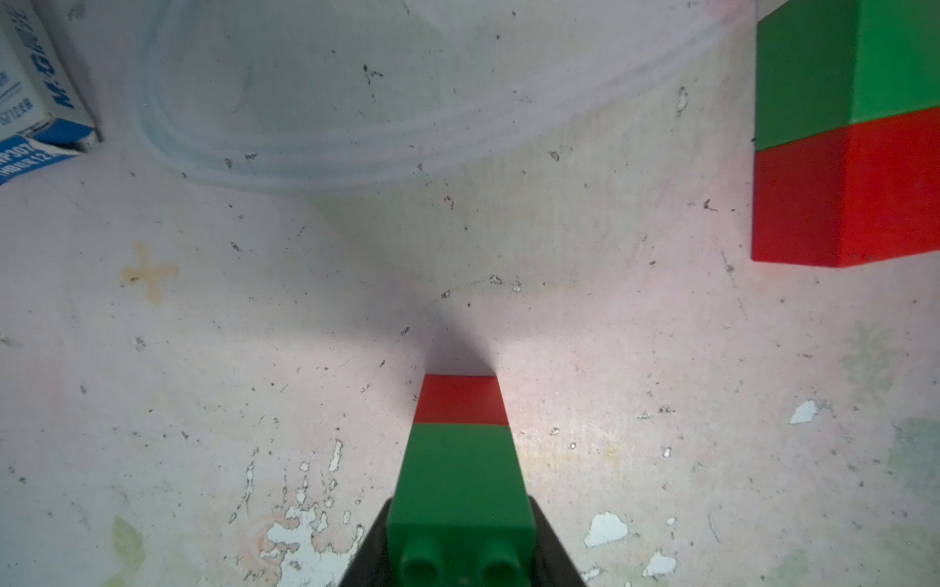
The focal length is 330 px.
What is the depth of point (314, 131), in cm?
12.1
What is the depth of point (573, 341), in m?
0.137
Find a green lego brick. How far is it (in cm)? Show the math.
Pixel: (461, 522)
Endpoints: (391, 505), (529, 505)
Apparent size = 529 - 391 = 138 px
True size: about 3.0 cm
Distance = focal length * true size / apparent size = 330 * 3.0 / 138 = 7.2 cm
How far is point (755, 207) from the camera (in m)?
0.123
